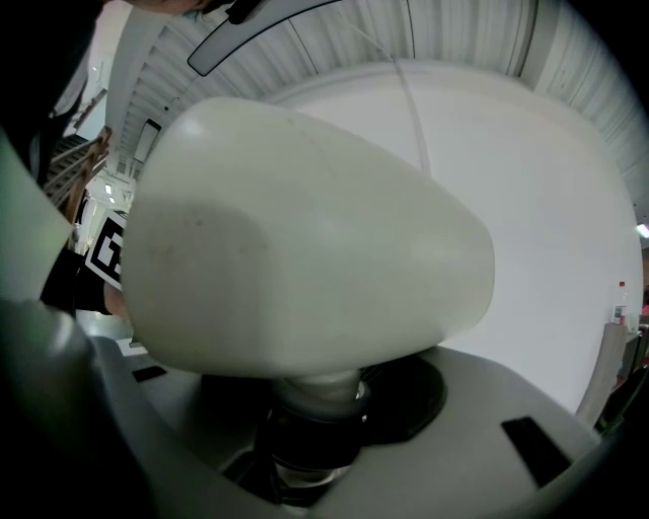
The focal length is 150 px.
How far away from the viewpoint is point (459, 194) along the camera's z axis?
342mm

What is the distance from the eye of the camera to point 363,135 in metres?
0.483

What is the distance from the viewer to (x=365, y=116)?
497 millimetres

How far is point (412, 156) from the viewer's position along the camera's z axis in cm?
40.8

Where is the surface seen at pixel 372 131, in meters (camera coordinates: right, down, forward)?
(0.178, -0.477, 0.472)

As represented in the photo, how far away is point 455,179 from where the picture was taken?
1.148 ft

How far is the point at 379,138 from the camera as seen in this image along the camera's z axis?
457 millimetres

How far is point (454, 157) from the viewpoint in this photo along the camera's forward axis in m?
0.356

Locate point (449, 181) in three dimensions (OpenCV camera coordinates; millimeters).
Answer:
(369, -224, 357)

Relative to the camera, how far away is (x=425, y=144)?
0.395 m

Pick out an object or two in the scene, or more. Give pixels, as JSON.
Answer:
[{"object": "dark handle", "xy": [309, 435]}]
